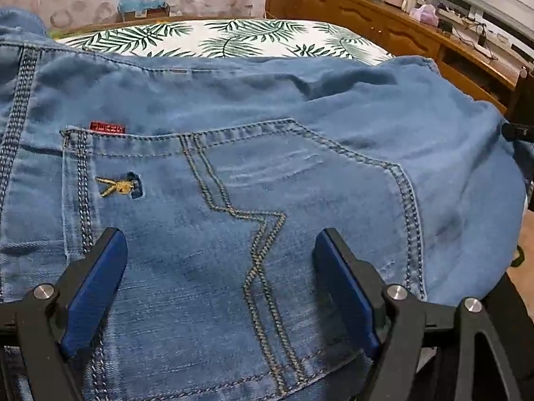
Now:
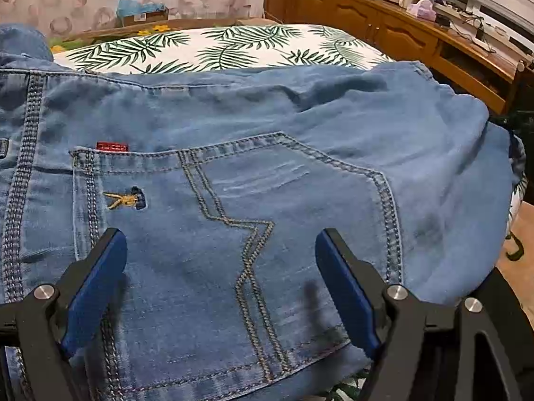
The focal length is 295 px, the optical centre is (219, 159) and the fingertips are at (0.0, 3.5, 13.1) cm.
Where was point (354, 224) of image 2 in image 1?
[373, 217]
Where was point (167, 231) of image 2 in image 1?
[168, 223]
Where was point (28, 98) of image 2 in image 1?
[20, 72]
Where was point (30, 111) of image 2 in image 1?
[21, 86]
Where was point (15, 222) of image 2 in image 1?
out of view
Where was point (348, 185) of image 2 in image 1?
[365, 176]
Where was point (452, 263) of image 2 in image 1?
[471, 262]
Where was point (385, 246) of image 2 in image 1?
[405, 242]
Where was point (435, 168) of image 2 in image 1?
[453, 161]
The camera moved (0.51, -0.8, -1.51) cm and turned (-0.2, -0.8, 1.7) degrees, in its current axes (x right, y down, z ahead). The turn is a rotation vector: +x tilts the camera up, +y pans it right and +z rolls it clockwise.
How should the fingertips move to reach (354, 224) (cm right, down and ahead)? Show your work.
Same point in image 1: (373, 217)
Lens distortion: too large to triangulate
Depth by eye ≈ 13.4 cm
Right of the camera ≈ 6.8 cm
Down from the camera ≈ 3.2 cm
From the fingertips = (right, down, depth) - fingertips = (6.8, 3.2, 13.4) - (0.0, 3.5, 13.1) = (6.8, -0.3, 0.3) cm
Between the fingers? no
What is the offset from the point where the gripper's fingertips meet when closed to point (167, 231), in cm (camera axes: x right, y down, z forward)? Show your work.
Same point in image 1: (168, 223)
Lens distortion: small
Corrected for the turn = (168, 223) rotated by (0.2, 0.8, -1.7) degrees = (174, 223)
Disparity in y = 223 - 231 = -8 px, too small to triangulate
Depth by eye ≈ 13.4 cm
Right of the camera = (x - centre x) × depth / focal length = (167 - 219) × 13.4 / 295 = -2.4 cm
Down from the camera = (y - centre y) × depth / focal length = (231 - 159) × 13.4 / 295 = 3.3 cm
From the fingertips = (right, down, depth) - fingertips = (-2.4, 3.3, 13.4) - (0.0, 3.5, 13.1) = (-2.4, -0.2, 0.3) cm
Between the fingers? maybe
